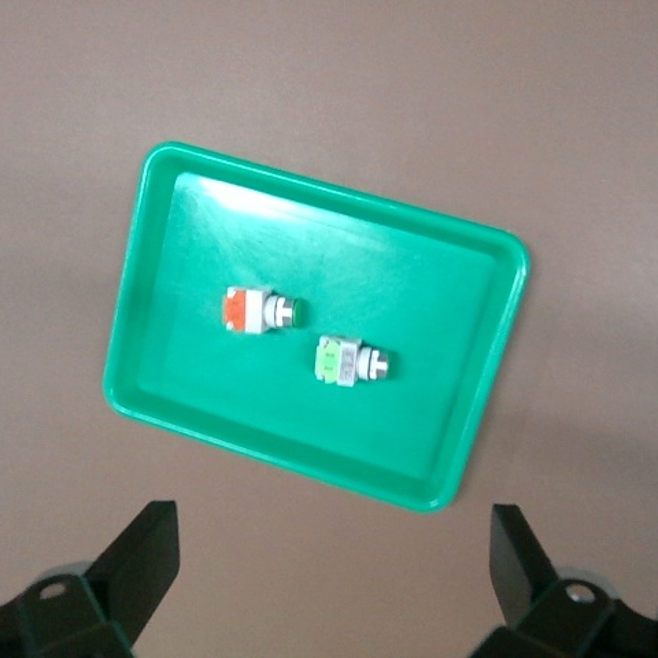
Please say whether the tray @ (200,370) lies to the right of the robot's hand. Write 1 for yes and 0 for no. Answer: 0
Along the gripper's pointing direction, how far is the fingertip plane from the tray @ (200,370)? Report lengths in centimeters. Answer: About 33.8cm
